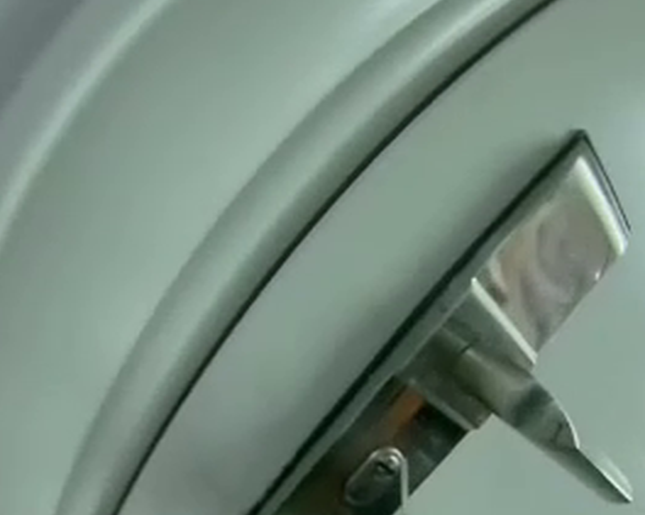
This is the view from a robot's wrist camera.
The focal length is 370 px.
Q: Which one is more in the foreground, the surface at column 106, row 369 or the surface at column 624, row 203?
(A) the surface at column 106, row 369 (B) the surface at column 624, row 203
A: A
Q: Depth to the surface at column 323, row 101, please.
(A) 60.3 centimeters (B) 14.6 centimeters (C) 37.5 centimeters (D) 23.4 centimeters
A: B
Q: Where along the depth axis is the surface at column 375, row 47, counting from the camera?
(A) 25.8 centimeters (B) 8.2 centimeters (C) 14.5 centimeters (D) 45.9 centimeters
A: C
